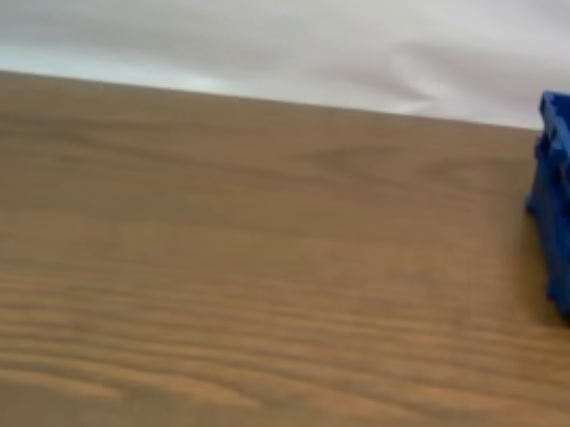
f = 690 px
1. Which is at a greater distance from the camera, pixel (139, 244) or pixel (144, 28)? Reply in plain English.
Pixel (144, 28), by depth.
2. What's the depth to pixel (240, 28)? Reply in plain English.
Maybe 59.6 cm.
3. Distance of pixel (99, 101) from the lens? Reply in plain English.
Approximately 60.8 cm.
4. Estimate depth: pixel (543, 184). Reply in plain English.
Close to 43.4 cm.
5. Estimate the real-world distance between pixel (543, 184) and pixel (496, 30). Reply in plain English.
Straight line: 17.8 cm.
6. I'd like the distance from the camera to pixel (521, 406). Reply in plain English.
Around 32.1 cm.
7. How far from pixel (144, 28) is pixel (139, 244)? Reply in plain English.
Best guess: 24.7 cm.
